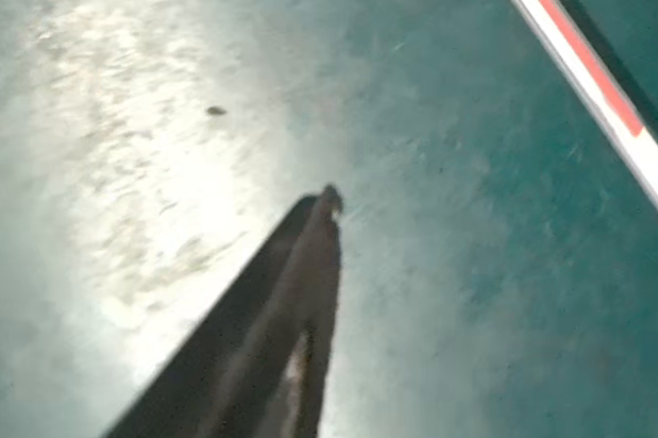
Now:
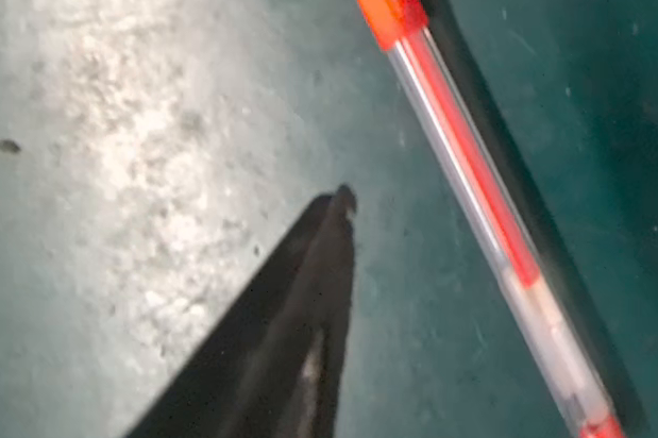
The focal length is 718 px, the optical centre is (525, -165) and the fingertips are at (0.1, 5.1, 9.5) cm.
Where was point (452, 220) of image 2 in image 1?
[568, 106]
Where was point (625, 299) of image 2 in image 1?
out of view
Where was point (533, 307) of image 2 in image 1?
[642, 152]
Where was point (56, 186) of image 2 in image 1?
[255, 137]
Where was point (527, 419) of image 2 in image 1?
[648, 249]
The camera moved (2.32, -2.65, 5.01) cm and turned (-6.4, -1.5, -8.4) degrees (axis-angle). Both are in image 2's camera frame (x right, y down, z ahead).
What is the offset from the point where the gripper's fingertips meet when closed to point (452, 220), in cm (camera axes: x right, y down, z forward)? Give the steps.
Same point in image 1: (568, 106)
Lens distortion: small
Corrected for the turn = (568, 106) rotated by (6.4, 1.5, 8.4) degrees = (552, 23)
Shift in y = 23 - 220 = -197 px
Pixels from centre = 23 - (-165) = 188 px
Depth = (focal length · move down - pixels from centre · move ahead) / shift = (718 · (-2.65) - 188 · 5.01) / (-197) = (-1902.7 - 941.88) / (-197) = -2844.58 / (-197) = 14.4 cm
Right of the camera ≈ -1.5 cm
Down from the camera ≈ 7.2 cm
Offset = (right, down, depth) - fingertips = (-1.5, 7.2, 14.4) - (0.1, 5.1, 9.5) = (-1.6, 2.1, 4.9) cm
Is that point where the fingertips would close? no
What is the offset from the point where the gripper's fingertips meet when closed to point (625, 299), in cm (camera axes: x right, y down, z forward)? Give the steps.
Same point in image 1: out of view, so can't triangulate
Estimated depth ≈ 14.5 cm
Right of the camera ≈ 2.0 cm
Down from the camera ≈ 8.8 cm
Offset = (right, down, depth) - fingertips = (2.0, 8.8, 14.5) - (0.1, 5.1, 9.5) = (1.9, 3.7, 5.0) cm
Is that point where the fingertips would close? no
